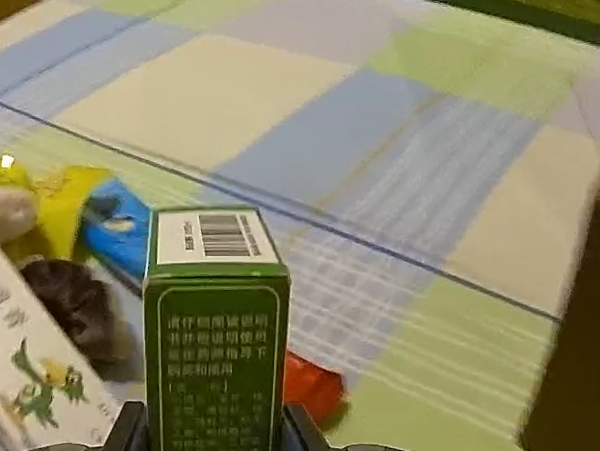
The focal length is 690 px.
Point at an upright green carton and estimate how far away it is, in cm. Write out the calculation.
Position in the image: (215, 402)
Edges: (146, 408), (281, 408)
Apparent size = 281 - 146 = 135 px
True size: about 2.4 cm
Depth = focal length * true size / apparent size = 690 * 2.4 / 135 = 12.3 cm
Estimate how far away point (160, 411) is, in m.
0.119
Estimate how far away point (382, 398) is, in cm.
25.9
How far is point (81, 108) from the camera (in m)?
0.468
